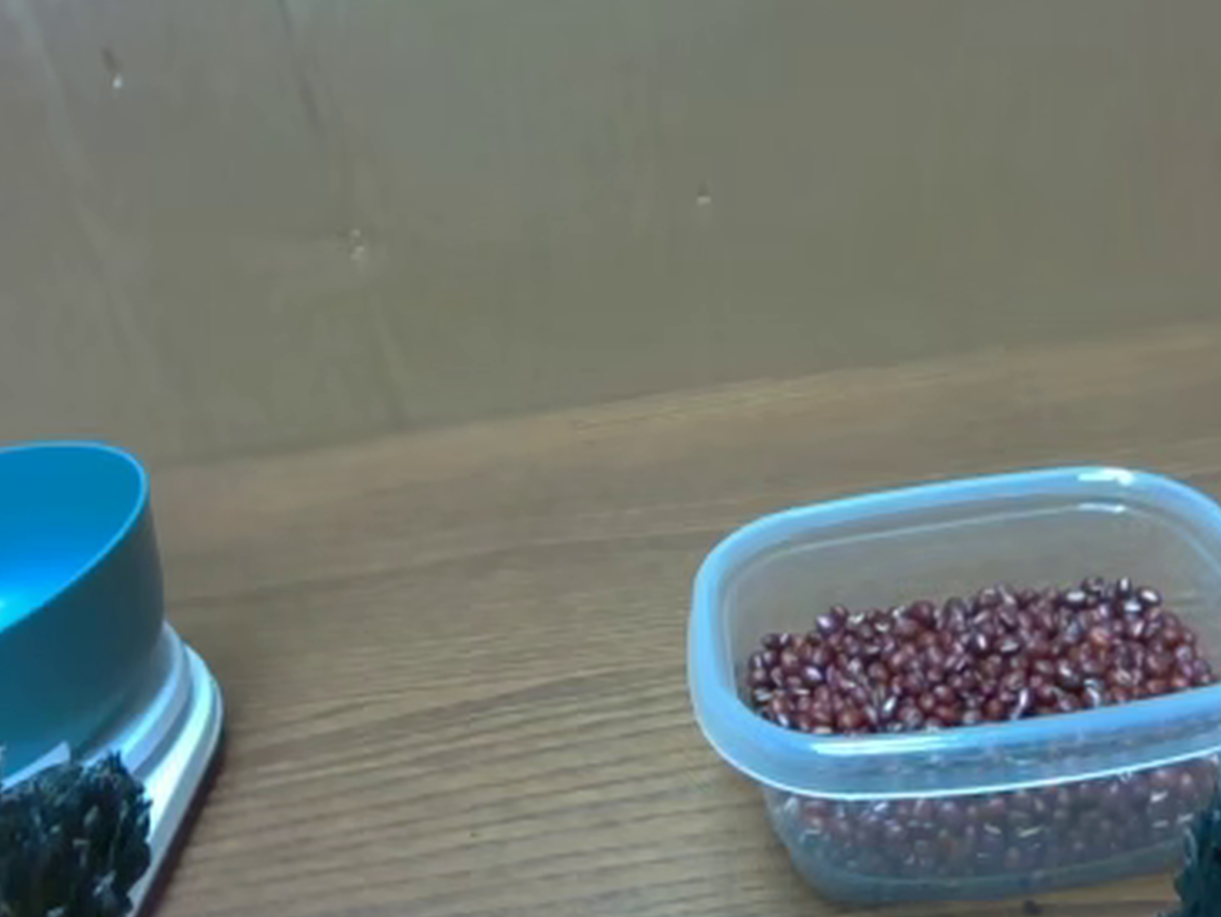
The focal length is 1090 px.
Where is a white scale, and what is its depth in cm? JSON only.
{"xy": [168, 735], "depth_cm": 37.0}
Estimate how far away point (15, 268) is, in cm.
60.7
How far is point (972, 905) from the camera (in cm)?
29.5
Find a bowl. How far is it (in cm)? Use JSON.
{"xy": [1042, 801], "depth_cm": 26.3}
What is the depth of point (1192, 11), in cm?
55.2
